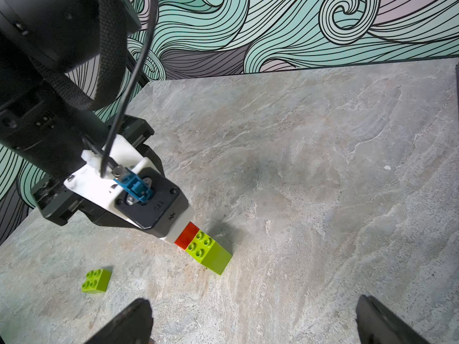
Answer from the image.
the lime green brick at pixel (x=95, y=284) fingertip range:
14.6 inches
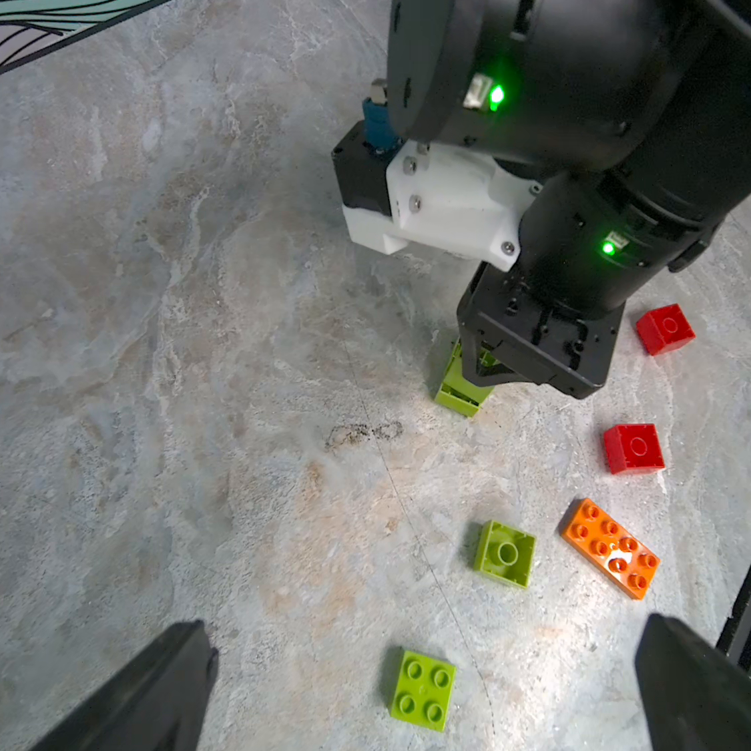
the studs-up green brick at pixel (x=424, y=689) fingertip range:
8.2 inches
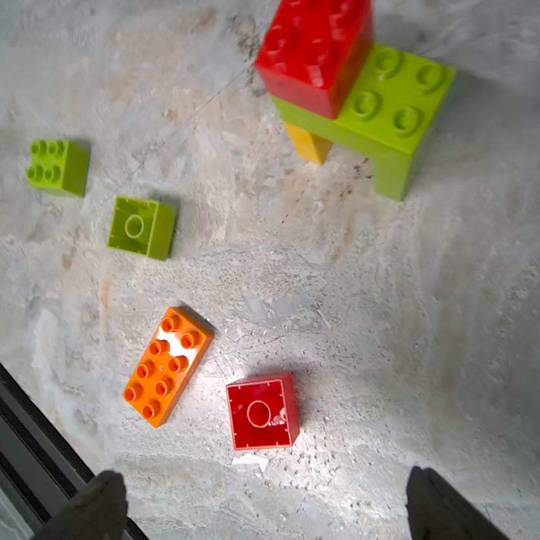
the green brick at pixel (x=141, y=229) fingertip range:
6.1 inches
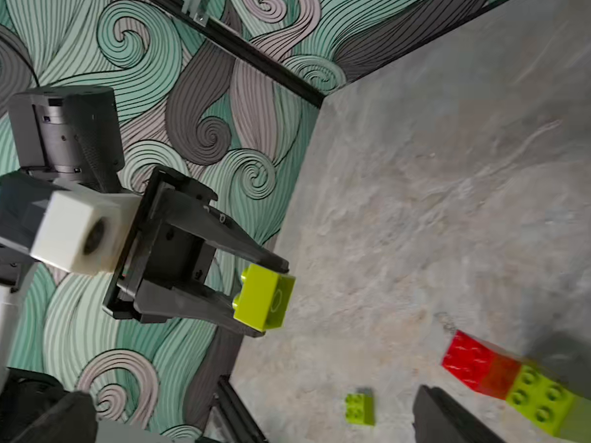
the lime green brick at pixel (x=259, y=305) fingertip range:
4.1 inches
